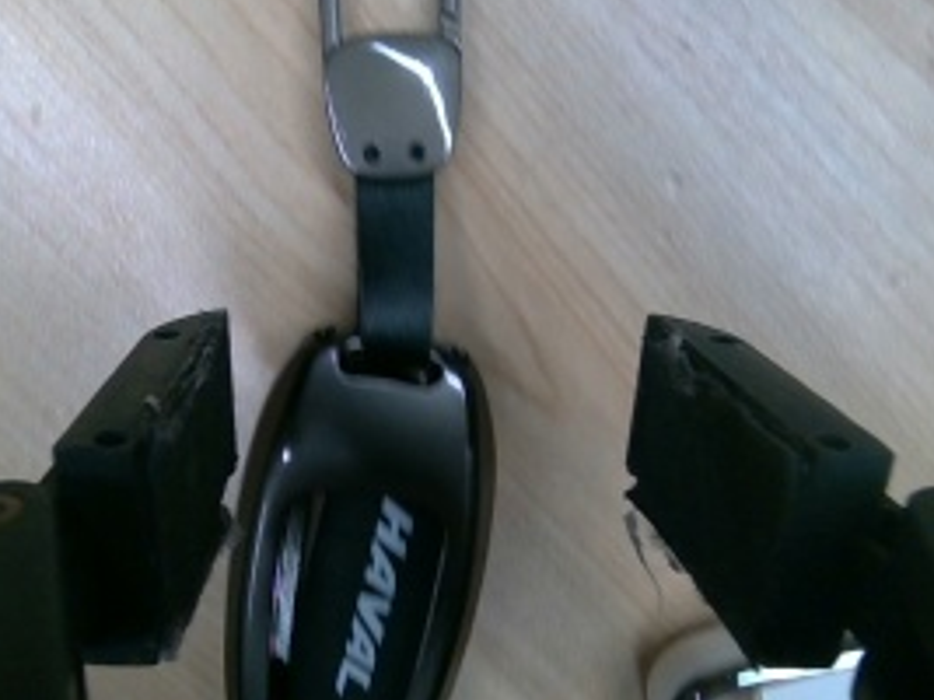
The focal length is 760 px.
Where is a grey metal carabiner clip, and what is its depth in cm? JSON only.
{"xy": [393, 71], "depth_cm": 11.1}
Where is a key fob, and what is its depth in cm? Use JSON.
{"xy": [365, 491], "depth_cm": 11.7}
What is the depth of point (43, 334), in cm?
13.1
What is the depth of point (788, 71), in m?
0.12
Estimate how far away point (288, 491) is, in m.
0.12
